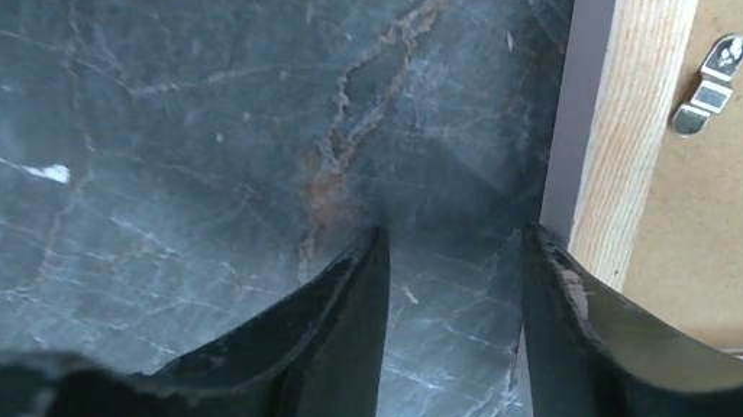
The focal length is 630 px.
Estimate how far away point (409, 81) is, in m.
0.131
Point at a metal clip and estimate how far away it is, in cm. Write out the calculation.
Pixel: (713, 93)
Edge pixels: (684, 136), (741, 36)
Span in the image = √((741 − 684)² + (136 − 36)²) = 115 px
Actual span ≈ 2.3 cm
Distance = focal length × actual span / span in the image = 630 × 2.3 / 115 = 12.6 cm
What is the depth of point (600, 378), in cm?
6.5
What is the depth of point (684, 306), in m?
0.162
